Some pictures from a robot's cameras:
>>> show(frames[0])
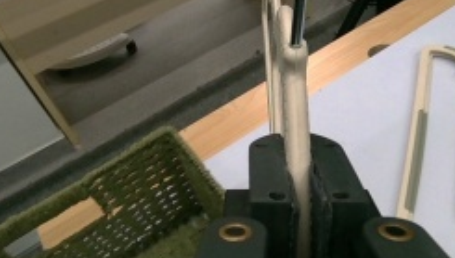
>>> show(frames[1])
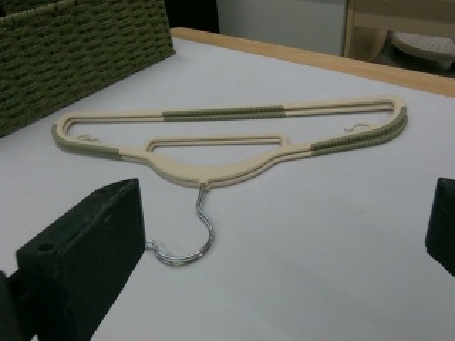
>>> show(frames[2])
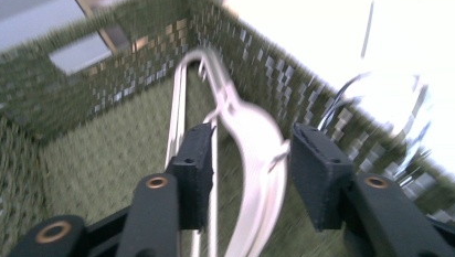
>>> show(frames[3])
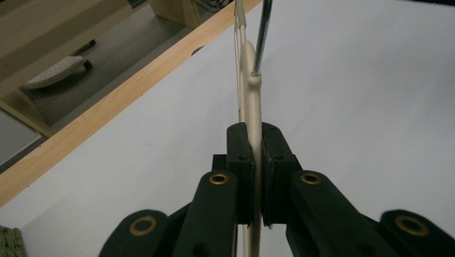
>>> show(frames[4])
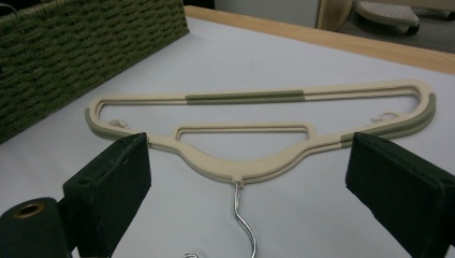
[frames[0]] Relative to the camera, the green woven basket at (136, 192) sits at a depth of 1.3 ft.
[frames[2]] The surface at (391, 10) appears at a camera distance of 1.2 ft.
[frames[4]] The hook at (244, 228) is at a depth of 0.6 ft.
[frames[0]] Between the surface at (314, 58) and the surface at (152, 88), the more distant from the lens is the surface at (152, 88).
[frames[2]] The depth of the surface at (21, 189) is 0.8 ft.
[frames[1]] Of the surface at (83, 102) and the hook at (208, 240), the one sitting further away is the surface at (83, 102).
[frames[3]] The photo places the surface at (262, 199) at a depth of 0.3 ft.
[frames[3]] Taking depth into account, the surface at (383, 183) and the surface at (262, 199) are 0.6 ft apart.
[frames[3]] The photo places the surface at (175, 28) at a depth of 5.6 ft.
